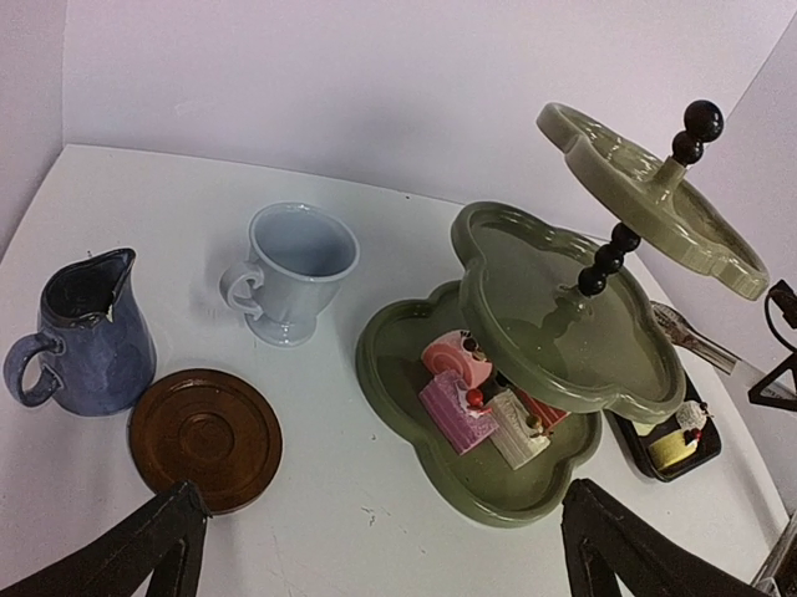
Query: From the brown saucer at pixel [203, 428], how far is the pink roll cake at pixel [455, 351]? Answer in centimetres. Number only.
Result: 21.6
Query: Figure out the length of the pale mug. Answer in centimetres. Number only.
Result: 11.7
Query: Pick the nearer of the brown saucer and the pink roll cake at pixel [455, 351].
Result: brown saucer
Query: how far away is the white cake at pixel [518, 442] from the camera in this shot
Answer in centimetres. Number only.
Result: 33.9
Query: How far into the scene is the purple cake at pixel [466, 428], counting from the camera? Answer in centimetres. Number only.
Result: 32.9
